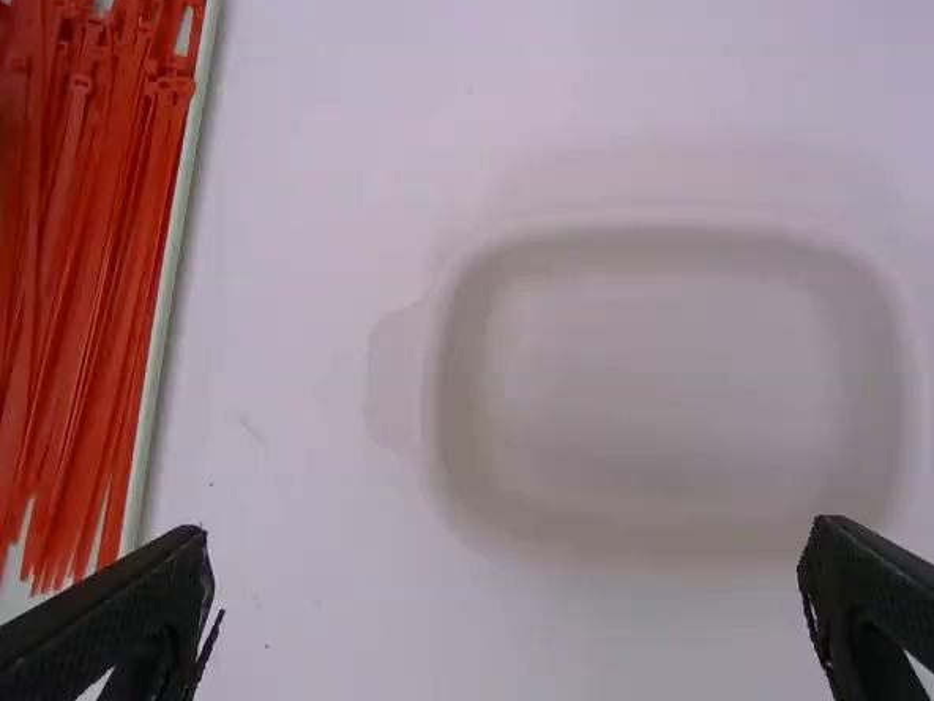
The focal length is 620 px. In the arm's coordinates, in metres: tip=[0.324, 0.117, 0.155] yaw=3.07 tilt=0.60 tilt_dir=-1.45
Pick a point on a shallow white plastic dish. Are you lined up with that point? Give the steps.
Shallow white plastic dish: pixel (653, 384)
Where the gripper would land if lowered straight down: (566, 463)
Gap right in the picture ≈ 0.041 m
Gap up in the picture ≈ 0.035 m
Picture right, in the arm's axes = (cos(yaw), sin(yaw)) = (cos(3.07), sin(3.07)) = (-0.997, 0.072)
Picture up, in the arm's axes = (-sin(yaw), cos(yaw)) = (-0.072, -0.997)
Move = gap right × picture right + gap up × picture up = 0.041 × (-0.997, 0.072) + 0.035 × (-0.072, -0.997) = (-0.043, -0.032) m
Target = tip + move = (0.324, 0.117) + (-0.043, -0.032) = (0.281, 0.085) m
Length of the move = √((-0.043)² + (-0.032)²) = 0.054 m
Lined up (within 0.02 m)? 0.054 ≥ 0.02, so no
